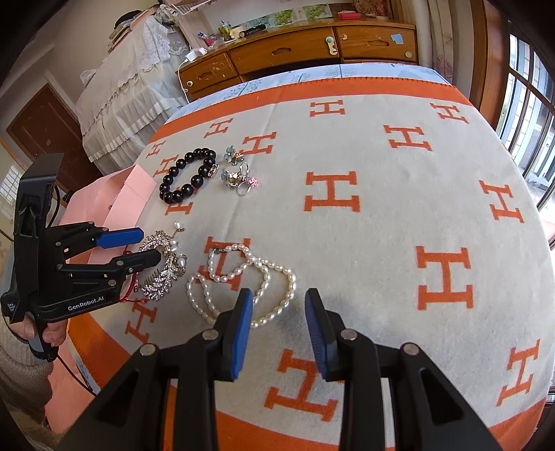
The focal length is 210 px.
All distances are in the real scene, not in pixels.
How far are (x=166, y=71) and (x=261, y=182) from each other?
129.4cm

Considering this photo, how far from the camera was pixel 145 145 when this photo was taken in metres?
1.227

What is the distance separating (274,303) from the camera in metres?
0.143

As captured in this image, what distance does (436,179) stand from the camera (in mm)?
144

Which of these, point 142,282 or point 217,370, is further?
point 142,282

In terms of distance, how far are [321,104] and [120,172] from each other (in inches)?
13.04

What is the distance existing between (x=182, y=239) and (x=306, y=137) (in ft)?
0.571

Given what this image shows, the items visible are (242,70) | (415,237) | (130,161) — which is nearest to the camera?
(415,237)

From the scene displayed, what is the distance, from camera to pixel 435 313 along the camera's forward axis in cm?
10.3

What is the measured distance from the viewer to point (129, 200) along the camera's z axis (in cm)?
24.0

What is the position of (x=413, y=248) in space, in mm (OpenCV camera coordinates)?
(95, 6, 128)

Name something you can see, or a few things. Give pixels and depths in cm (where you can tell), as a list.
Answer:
- orange-and-cream blanket (399,208): 14.5 cm
- white pearl necklace (243,278)
- wooden dresser (295,52)

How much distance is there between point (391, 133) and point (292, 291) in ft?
0.623

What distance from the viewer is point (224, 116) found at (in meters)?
0.319

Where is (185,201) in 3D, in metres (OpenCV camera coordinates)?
(-0.109, -0.045, 0.232)

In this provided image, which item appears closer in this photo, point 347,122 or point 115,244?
point 115,244

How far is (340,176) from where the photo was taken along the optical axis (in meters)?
0.177

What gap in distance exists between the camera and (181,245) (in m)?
0.200
